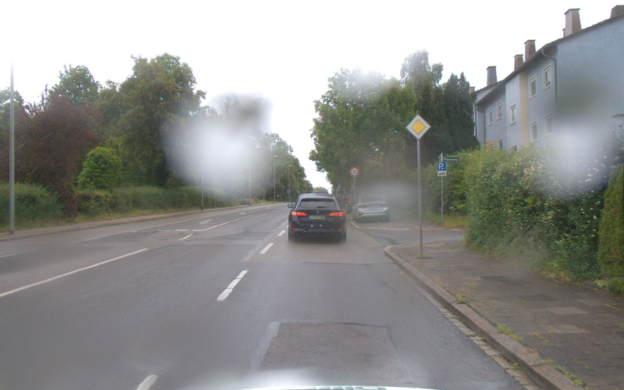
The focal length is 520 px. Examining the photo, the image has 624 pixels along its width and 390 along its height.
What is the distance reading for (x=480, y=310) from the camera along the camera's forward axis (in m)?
6.50

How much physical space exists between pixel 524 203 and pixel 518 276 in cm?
229

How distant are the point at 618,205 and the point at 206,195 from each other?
55.4 metres

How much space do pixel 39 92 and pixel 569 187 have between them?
25.8m

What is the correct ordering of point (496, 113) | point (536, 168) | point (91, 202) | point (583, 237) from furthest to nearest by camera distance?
1. point (496, 113)
2. point (91, 202)
3. point (536, 168)
4. point (583, 237)

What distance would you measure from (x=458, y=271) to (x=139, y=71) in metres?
46.9

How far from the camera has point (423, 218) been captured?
27.0 m

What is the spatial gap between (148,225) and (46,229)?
4179 mm

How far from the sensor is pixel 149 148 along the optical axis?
4587 centimetres

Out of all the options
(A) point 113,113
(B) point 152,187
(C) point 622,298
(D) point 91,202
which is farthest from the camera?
(A) point 113,113

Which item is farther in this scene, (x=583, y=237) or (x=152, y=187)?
(x=152, y=187)

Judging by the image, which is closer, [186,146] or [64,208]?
[64,208]

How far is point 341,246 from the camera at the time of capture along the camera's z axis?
15.8 meters

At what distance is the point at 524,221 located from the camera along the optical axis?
10.5 meters

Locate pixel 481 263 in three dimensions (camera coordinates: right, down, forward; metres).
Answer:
(3.21, 1.32, 10.22)

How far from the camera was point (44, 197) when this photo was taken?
85.4ft

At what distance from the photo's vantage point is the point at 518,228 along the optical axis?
10855mm

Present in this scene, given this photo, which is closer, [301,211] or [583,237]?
[583,237]

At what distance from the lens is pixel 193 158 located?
161ft

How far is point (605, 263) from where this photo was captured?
7882 millimetres

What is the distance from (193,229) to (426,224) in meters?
10.5

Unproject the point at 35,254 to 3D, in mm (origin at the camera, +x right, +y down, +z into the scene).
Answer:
(-6501, 1380, 12133)

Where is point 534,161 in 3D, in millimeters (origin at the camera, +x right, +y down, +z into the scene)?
(4229, -573, 10222)
